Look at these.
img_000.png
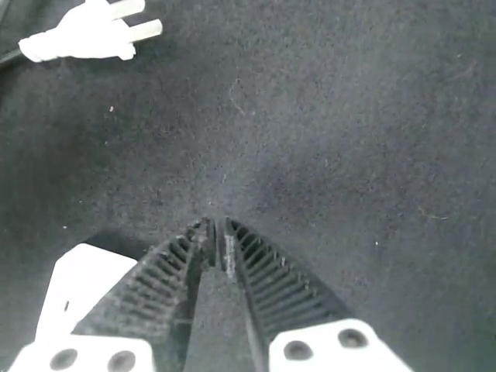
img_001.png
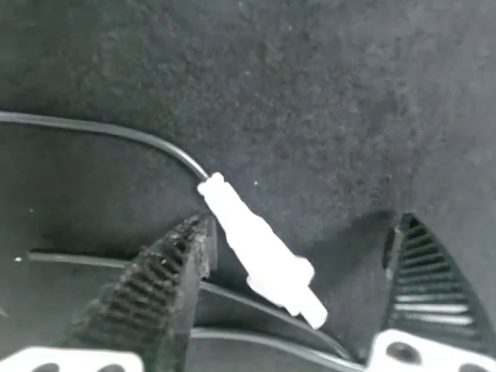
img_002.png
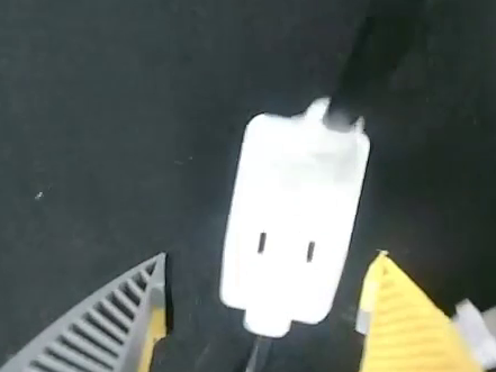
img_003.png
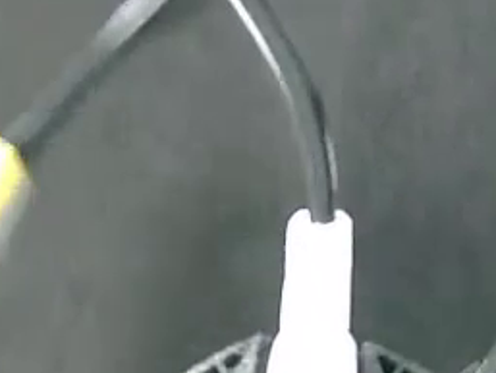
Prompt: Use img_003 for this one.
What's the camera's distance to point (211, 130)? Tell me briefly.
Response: About 27.7 cm.

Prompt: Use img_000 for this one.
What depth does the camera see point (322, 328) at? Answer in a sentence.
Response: I'd estimate 7.9 cm.

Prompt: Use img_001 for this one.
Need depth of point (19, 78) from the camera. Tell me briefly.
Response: 10.2 cm, roughly.

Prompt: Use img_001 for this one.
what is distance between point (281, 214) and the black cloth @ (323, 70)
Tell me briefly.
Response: approx 4.5 cm

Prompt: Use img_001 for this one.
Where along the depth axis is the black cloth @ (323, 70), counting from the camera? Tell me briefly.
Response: 10.4 cm, roughly.

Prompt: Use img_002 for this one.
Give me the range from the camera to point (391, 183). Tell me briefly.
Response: About 13.4 cm.

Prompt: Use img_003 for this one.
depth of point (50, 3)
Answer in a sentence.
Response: I'd say 31.0 cm.

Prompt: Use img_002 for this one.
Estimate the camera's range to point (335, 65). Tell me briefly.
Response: 12.7 cm, roughly.

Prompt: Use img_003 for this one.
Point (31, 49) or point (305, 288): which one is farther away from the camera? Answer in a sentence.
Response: I think point (31, 49).

